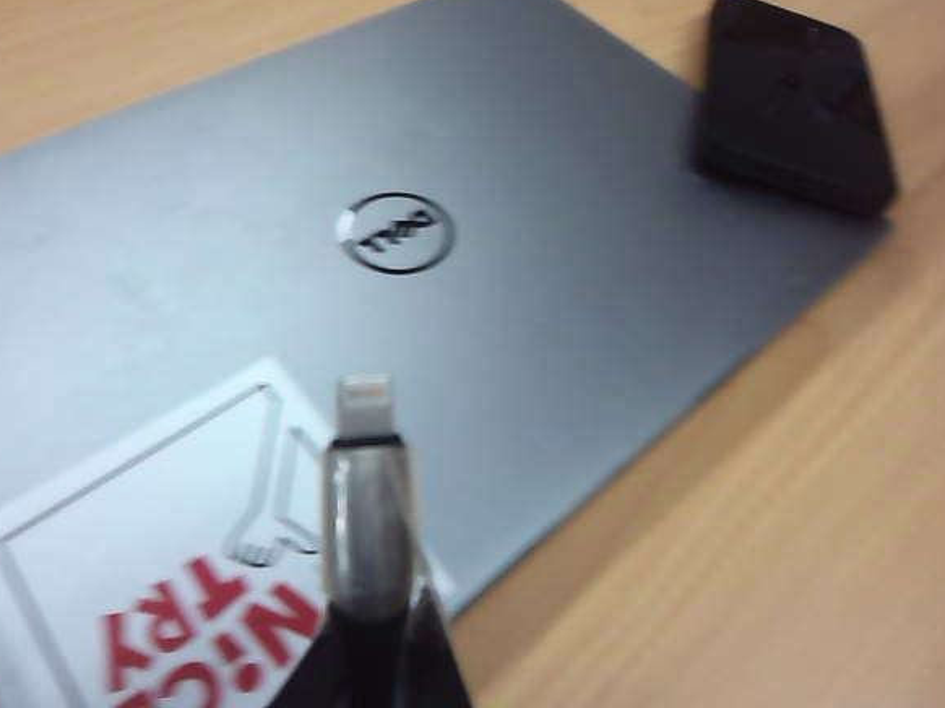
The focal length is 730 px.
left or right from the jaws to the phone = Right.
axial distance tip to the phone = 0.247 m.
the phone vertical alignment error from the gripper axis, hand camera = Up: 0.001 m.
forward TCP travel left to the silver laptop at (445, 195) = 0.201 m.
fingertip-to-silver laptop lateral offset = Right: 0.003 m.
